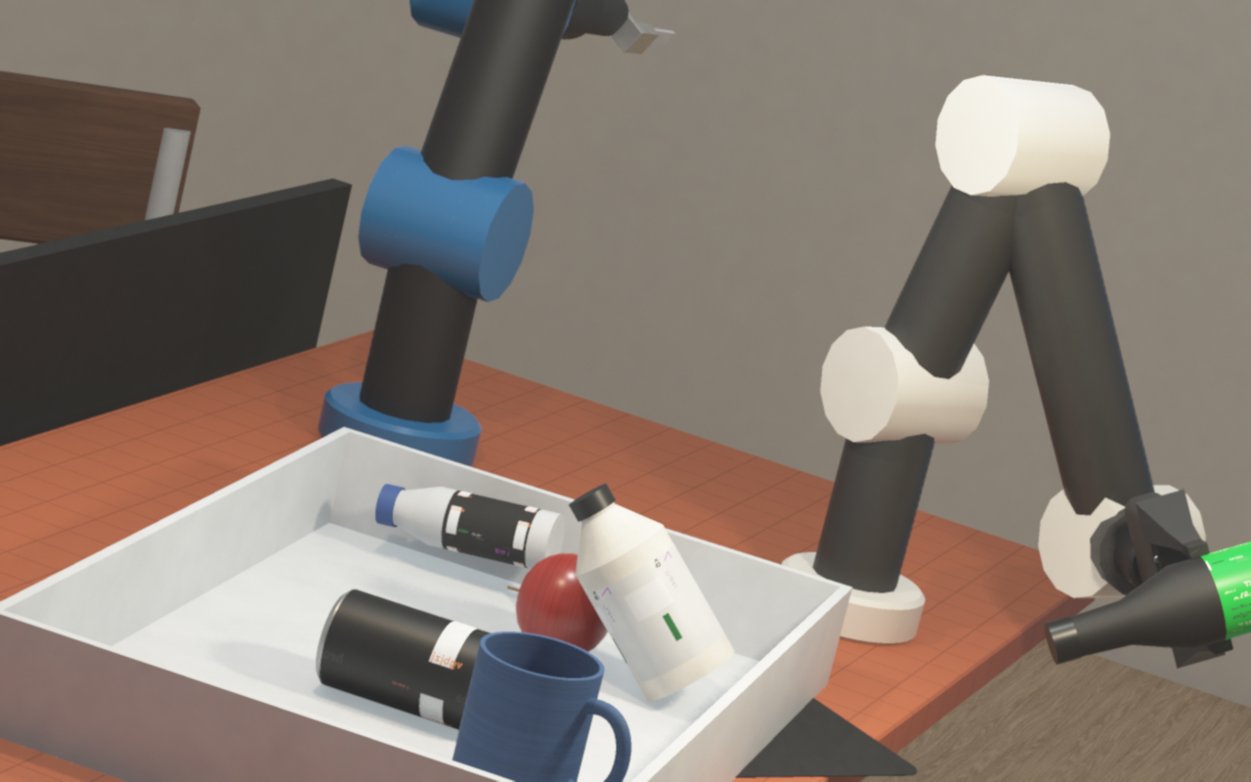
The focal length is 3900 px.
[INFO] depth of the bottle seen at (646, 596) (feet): 8.7
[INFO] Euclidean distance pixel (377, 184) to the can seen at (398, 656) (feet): 2.2
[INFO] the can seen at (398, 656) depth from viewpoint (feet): 8.2
